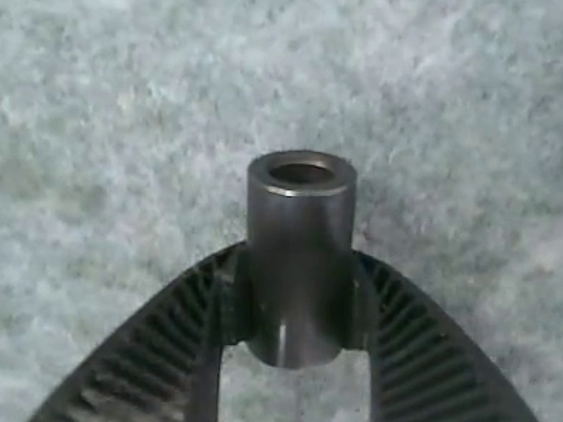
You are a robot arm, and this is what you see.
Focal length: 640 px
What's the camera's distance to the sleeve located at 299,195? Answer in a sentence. The camera's distance to the sleeve located at 299,195 comes out to 10.6 centimeters.
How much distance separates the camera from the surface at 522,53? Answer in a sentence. Seen from the camera, the surface at 522,53 lies at a depth of 12.0 centimeters.
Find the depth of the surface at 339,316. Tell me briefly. The surface at 339,316 sits 11.8 centimeters from the camera.
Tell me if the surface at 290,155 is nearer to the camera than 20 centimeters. Yes
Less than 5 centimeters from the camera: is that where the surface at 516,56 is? No
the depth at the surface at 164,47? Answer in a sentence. Measured from the camera, the surface at 164,47 is 12.2 centimeters away.
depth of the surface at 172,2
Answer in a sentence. The distance between the lens and the surface at 172,2 is 12.0 centimeters.
